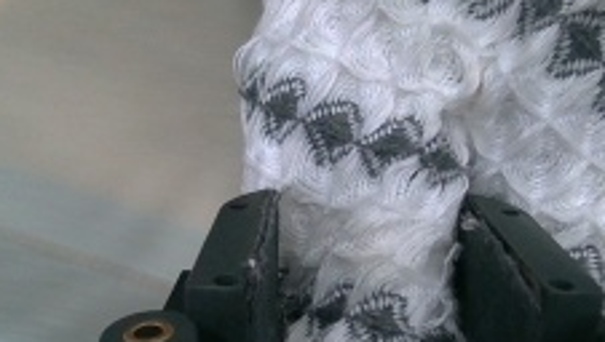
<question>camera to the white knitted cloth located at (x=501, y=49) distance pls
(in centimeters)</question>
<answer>10</answer>
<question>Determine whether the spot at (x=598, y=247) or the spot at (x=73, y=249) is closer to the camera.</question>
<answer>spot at (x=598, y=247)</answer>
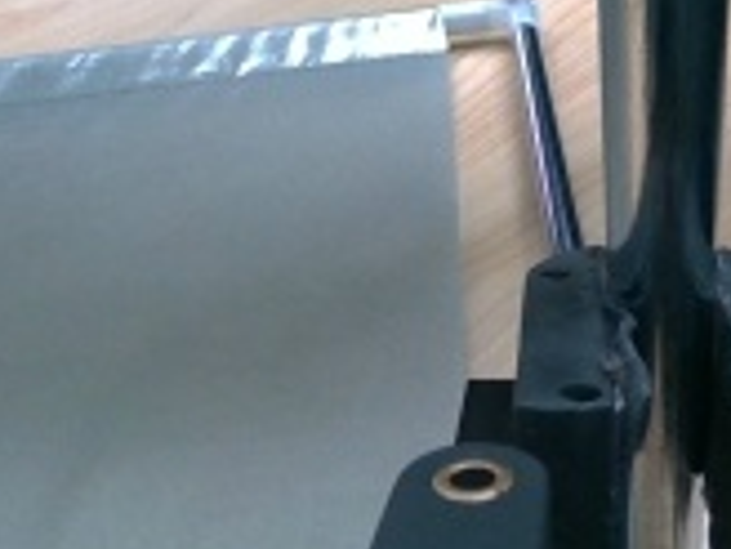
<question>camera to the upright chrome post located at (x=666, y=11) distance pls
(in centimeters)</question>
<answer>7</answer>
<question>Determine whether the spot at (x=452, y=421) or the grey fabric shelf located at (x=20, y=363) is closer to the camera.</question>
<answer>spot at (x=452, y=421)</answer>
